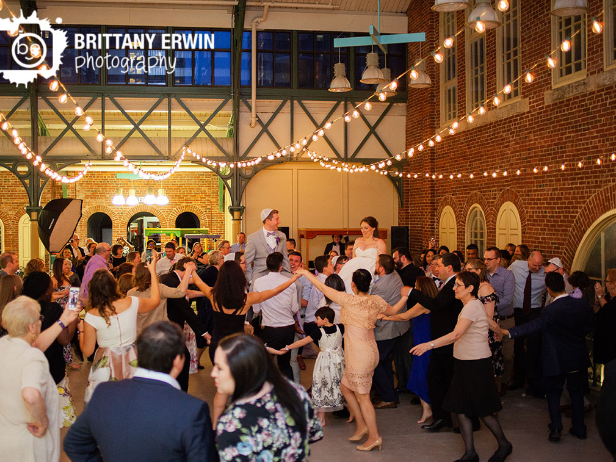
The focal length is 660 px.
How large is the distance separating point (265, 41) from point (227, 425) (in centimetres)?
1344

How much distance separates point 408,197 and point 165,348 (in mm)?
13126

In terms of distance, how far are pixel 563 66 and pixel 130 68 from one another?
31.1 feet

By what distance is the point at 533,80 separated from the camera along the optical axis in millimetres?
9554

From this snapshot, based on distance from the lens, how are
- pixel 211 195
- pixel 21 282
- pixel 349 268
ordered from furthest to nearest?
pixel 211 195 > pixel 349 268 > pixel 21 282

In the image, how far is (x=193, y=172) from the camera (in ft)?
62.1

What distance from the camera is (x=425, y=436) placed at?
220 inches

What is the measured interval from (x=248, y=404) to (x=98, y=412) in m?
0.54

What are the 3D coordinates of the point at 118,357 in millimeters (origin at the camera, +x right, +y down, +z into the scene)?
(-1193, 794, 4141)

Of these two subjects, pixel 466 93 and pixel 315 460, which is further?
pixel 466 93

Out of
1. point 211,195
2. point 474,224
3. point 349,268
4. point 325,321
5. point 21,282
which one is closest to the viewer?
point 21,282

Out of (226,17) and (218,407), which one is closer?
(218,407)

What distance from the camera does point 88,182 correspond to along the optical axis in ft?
61.5

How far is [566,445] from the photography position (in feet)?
17.4

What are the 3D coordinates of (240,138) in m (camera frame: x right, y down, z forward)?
(-1.50, -2.06, 14.68)

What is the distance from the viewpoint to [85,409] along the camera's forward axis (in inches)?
96.9

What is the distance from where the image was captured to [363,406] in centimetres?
509

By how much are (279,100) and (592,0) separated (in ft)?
25.9

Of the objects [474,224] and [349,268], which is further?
[474,224]

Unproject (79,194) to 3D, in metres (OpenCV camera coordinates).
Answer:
(-6.44, -1.03, 18.60)

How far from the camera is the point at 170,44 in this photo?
14.6m

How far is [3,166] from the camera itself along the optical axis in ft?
46.2

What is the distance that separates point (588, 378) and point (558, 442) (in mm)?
2144
